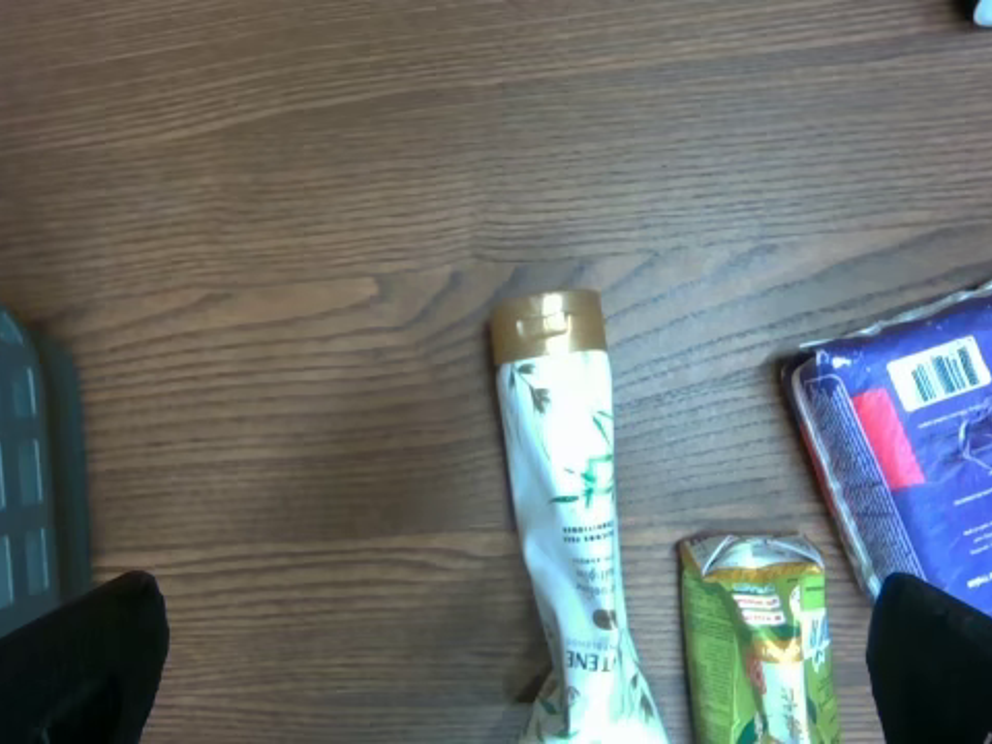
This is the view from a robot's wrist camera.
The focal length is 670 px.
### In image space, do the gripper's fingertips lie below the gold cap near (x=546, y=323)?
yes

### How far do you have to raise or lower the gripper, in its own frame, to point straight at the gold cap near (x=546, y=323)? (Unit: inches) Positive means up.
-1.1

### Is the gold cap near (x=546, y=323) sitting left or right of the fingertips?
right

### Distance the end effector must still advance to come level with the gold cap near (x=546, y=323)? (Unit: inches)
7.0

